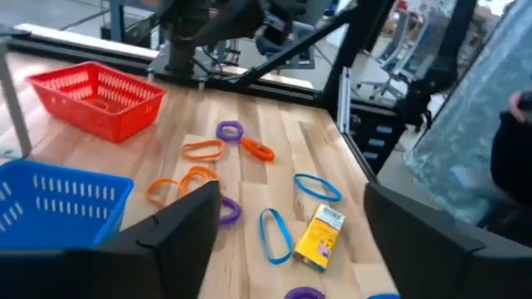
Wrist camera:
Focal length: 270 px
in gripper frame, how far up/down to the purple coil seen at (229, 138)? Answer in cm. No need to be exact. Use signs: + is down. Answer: +8
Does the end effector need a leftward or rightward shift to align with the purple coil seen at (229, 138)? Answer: left
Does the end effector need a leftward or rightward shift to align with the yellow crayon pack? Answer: right
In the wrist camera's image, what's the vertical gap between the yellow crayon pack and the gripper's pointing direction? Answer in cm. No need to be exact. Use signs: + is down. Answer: +15
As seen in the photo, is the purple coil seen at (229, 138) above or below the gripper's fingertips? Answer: above
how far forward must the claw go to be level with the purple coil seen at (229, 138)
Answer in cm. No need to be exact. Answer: 34
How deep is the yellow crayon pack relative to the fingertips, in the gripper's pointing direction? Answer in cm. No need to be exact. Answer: 15
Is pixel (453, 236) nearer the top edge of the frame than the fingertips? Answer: no
